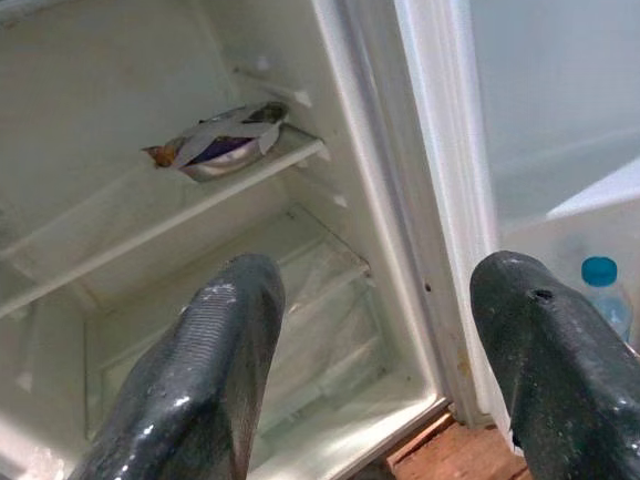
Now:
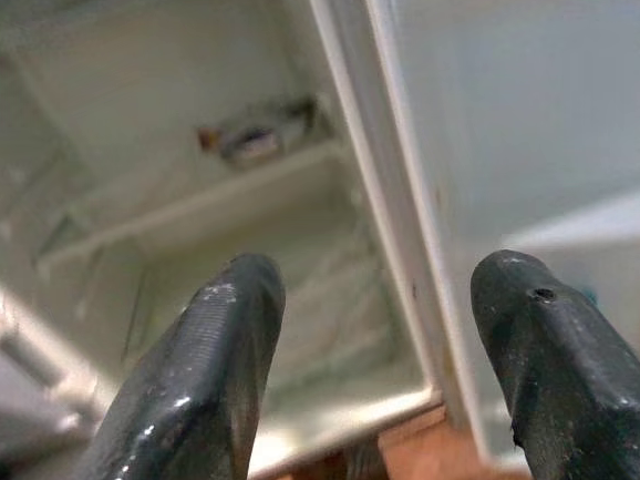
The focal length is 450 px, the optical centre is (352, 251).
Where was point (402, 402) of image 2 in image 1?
[405, 415]
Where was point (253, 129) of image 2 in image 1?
[220, 137]
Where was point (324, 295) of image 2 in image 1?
[314, 314]
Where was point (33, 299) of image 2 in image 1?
out of view
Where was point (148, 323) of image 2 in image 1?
[105, 383]
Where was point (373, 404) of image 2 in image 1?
[376, 422]
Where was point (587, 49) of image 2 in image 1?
[608, 7]
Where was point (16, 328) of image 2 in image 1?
out of view
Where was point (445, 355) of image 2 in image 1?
[458, 353]
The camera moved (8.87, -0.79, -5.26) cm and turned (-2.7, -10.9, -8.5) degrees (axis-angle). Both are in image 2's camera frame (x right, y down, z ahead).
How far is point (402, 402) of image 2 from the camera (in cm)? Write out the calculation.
Match in image 1: (405, 415)
Lens distortion: small
Corrected for the turn = (405, 415) rotated by (2.7, 10.9, 8.5) degrees = (469, 409)
Disparity in x = 469 - 402 = 67 px
Pixels from centre = 469 - 352 = 117 px
Depth = (focal length * move right - pixels from centre * move ahead) / disparity = (450 * 8.87 - 117 * (-5.26)) / 67 = (3991.5 - (-615.42)) / 67 = 4606.92 / 67 = 68.8 cm
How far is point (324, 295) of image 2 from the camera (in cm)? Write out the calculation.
Match in image 1: (314, 314)
Lens distortion: small
Corrected for the turn = (314, 314) rotated by (2.7, 10.9, 8.5) degrees = (392, 293)
Disparity in x = 392 - 324 = 68 px
Pixels from centre = 392 - 352 = 40 px
Depth = (focal length * move right - pixels from centre * move ahead) / disparity = (450 * 8.87 - 40 * (-5.26)) / 68 = (3991.5 - (-210.4)) / 68 = 4201.9 / 68 = 61.8 cm
